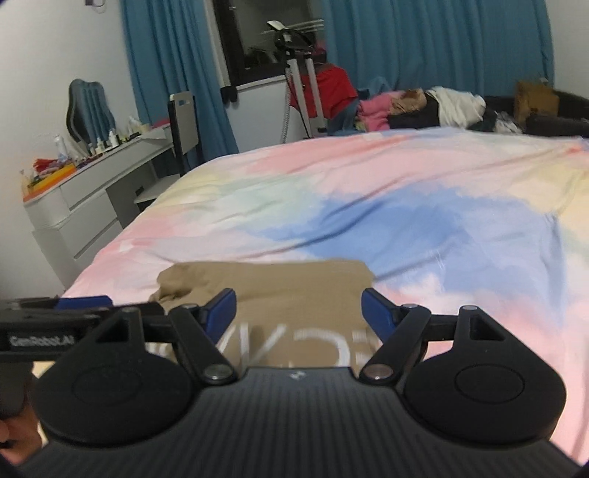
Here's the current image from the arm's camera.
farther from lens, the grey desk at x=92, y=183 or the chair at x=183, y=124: chair
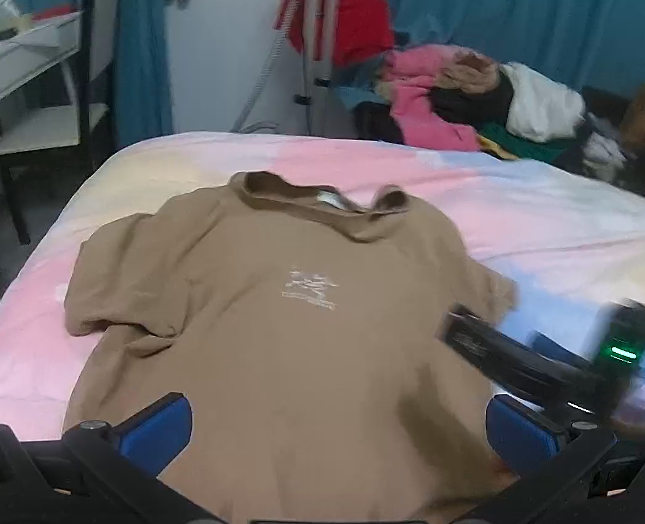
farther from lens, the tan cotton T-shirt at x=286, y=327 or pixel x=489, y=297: pixel x=489, y=297
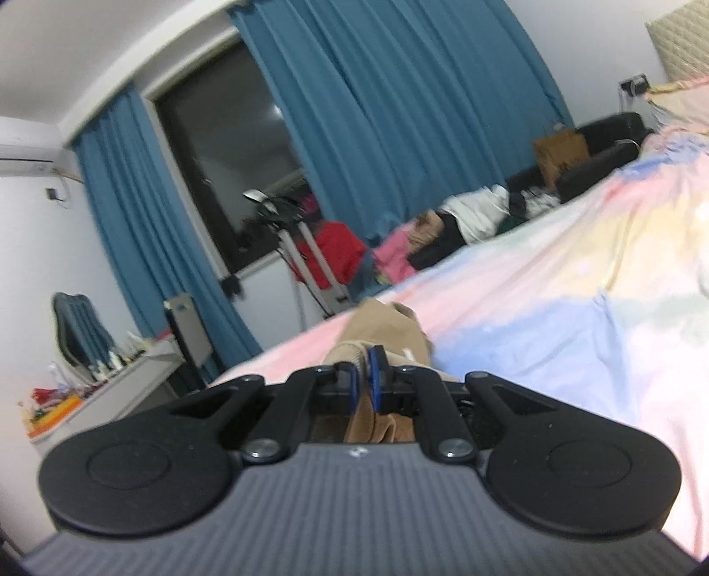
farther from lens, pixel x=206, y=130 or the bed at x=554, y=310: pixel x=206, y=130
